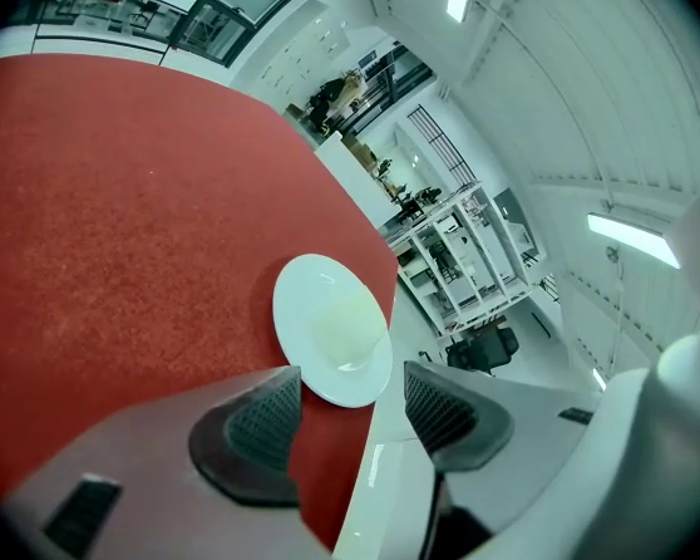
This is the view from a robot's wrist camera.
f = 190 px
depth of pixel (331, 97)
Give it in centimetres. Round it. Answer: about 246 cm
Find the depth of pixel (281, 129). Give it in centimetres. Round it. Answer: about 32 cm
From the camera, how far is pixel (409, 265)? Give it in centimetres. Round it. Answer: about 260 cm
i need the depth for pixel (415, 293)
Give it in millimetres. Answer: about 2738 mm
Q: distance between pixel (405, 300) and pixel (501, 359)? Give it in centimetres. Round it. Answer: about 143 cm
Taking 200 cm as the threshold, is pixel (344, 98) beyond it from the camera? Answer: yes
